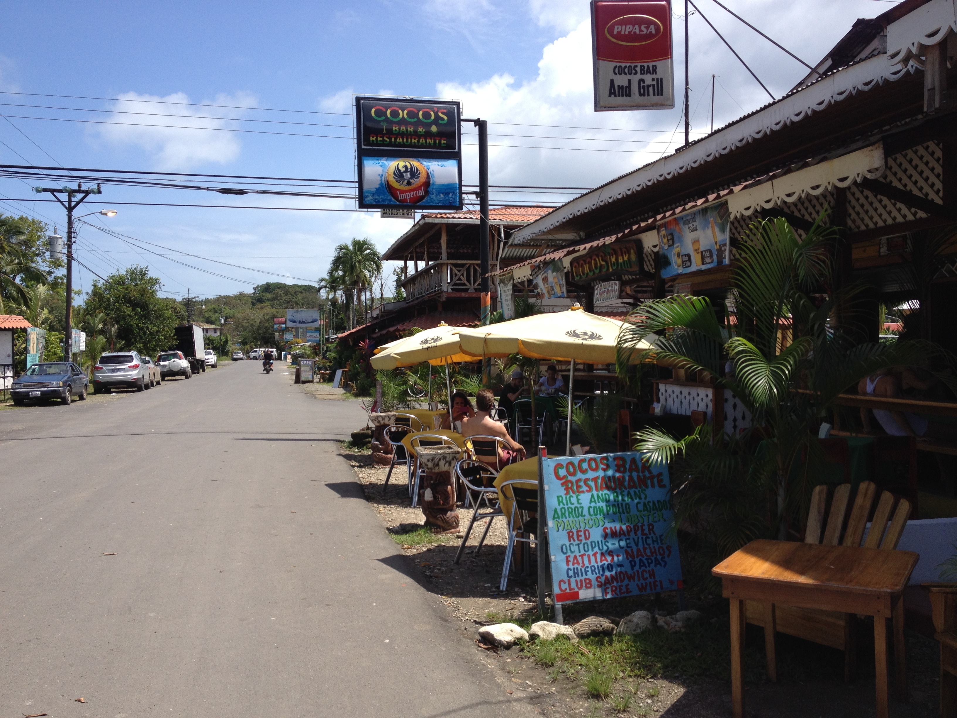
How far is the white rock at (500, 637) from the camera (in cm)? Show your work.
Endpoints: (482, 640), (527, 633)
Real size ≈ 30.0 cm
Size in the image = sqrt((527 - 482)^2 + (640 - 633)^2) = 46 px
Focal length ≈ 750 px
Depth = focal length * real size / size in the image = 750 * 30.0 / 46 = 489.1 cm
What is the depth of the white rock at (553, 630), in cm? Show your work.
Endpoints: (530, 628), (578, 638)
Real size ≈ 31.4 cm
Size in the image = sqrt((578 - 530)^2 + (638 - 628)^2) = 49 px
Depth = focal length * real size / size in the image = 750 * 31.4 / 49 = 480.6 cm
